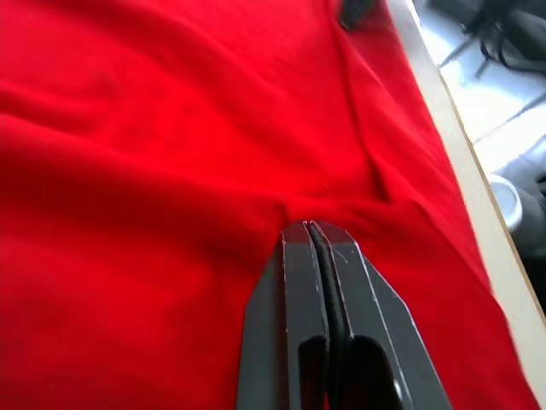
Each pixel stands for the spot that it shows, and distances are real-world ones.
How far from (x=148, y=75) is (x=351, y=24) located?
0.13m

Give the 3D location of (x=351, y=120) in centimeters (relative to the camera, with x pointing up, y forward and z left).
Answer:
(3.7, 15.2, -3.5)

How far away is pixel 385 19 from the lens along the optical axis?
0.719 feet

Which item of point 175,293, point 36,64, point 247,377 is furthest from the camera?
point 36,64

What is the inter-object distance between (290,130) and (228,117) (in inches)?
0.97

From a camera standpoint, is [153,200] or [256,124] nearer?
[153,200]

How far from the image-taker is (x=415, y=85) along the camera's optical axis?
189 millimetres

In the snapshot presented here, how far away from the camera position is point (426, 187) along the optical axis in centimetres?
13.3

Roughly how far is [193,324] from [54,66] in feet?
0.35

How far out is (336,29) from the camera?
19.7cm

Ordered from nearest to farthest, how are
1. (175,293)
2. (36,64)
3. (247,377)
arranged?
1. (247,377)
2. (175,293)
3. (36,64)

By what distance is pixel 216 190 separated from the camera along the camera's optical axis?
0.10 meters

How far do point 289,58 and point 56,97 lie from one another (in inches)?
4.21

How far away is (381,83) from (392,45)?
44mm

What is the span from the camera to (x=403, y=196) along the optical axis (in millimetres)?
118

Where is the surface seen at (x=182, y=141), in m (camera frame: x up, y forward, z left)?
(0.022, 0.117, 0.032)

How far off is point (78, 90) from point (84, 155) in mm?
38

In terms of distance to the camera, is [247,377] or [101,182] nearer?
[247,377]

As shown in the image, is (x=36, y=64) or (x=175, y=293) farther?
(x=36, y=64)

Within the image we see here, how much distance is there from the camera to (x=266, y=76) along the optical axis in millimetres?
153

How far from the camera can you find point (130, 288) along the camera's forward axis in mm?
83

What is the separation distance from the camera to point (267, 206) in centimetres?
10.2

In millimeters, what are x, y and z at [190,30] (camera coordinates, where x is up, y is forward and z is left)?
(74, 144, 36)
